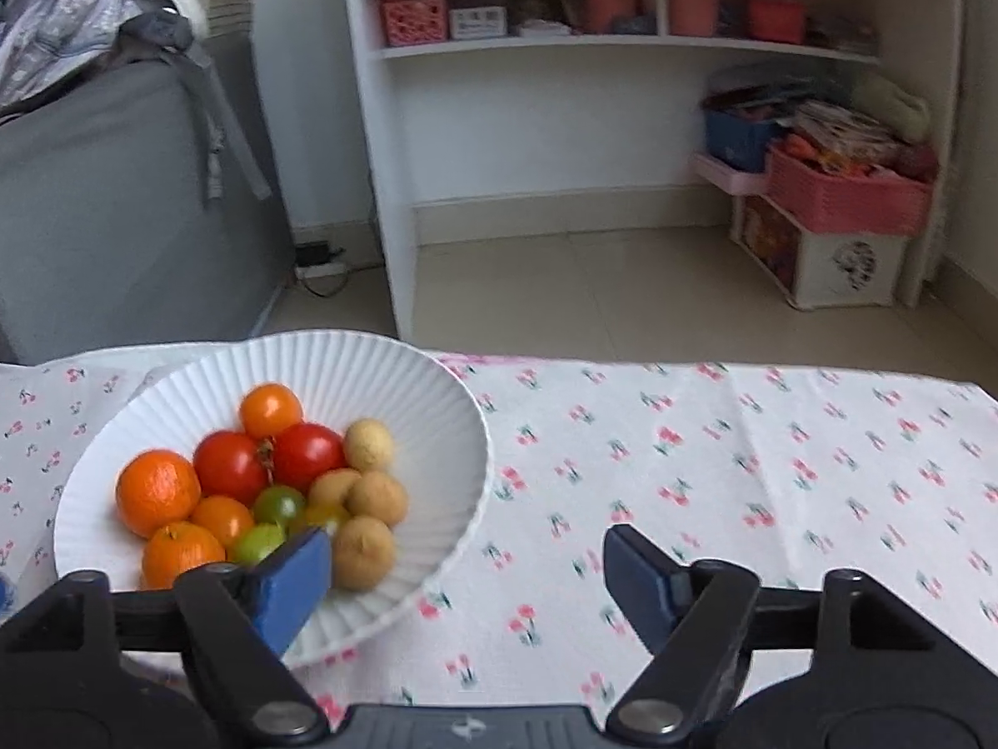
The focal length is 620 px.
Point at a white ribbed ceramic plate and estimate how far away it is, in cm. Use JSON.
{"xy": [348, 377], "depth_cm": 33.1}
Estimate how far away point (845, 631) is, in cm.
6.8
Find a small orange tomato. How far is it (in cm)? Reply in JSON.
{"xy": [270, 407], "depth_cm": 29.5}
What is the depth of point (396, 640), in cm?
24.0
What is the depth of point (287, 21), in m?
0.983
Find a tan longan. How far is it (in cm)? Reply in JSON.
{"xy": [362, 546], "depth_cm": 21.7}
